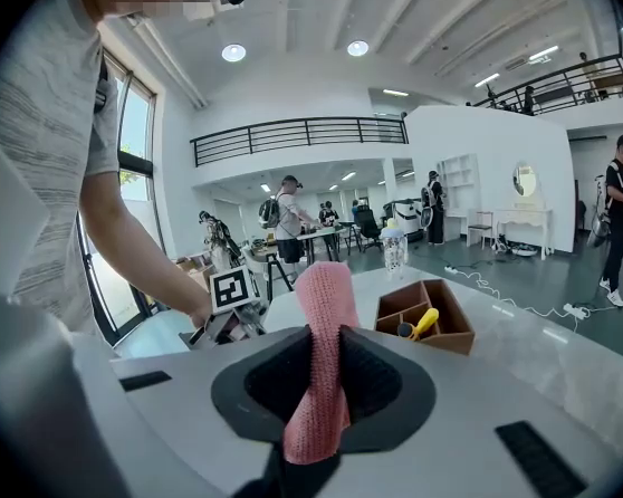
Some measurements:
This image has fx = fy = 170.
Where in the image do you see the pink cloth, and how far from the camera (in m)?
(325, 293), 0.11 m

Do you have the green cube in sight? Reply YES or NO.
NO.

